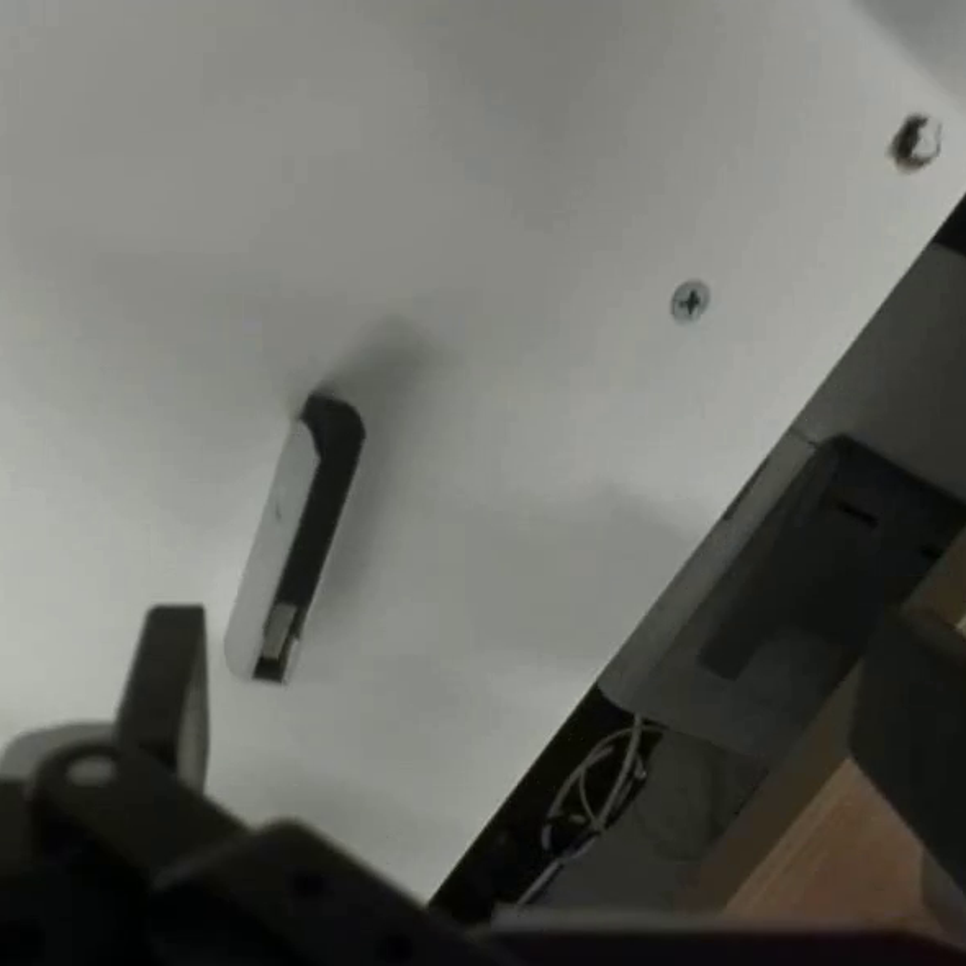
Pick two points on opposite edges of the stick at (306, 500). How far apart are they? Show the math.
Actual size ≈ 5.6 cm
Endpoints: (248, 679), (340, 399)
Size in the image = √((340 - 248)² + (679 - 399)²) = 295 px
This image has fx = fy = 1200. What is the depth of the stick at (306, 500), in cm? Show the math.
Depth = focal length · actual size / size in the image = 1200 · 5.6 / 295 = 22.8 cm
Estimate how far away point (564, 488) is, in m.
0.239
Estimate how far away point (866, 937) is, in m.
0.095
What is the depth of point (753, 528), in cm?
95.5
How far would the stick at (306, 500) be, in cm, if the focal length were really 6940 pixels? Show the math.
Depth = focal length · actual size / size in the image = 6940 · 5.6 / 295 = 131.7 cm
